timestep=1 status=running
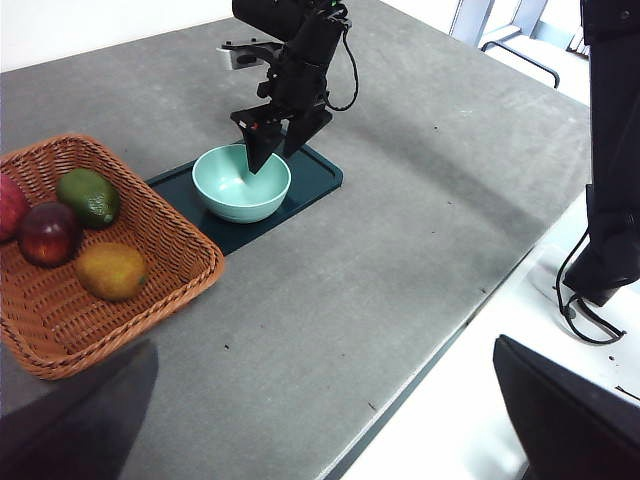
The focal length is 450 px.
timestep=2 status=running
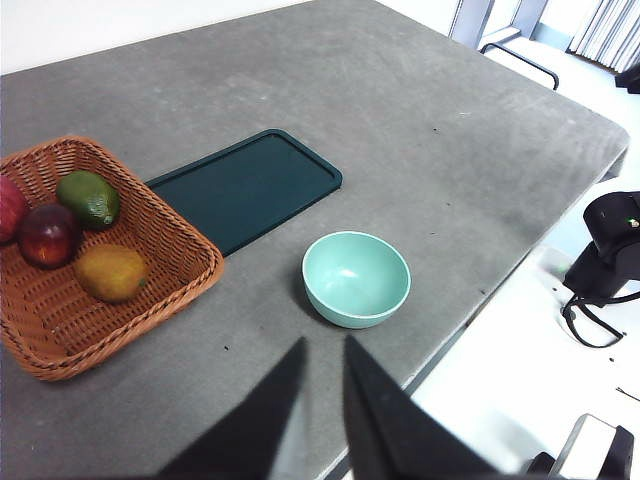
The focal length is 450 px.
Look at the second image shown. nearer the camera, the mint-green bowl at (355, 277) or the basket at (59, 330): the basket
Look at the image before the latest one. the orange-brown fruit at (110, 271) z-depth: 44.5 centimeters
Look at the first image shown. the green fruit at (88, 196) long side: 7.3 centimeters
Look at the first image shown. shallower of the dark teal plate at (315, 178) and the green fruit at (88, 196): the green fruit
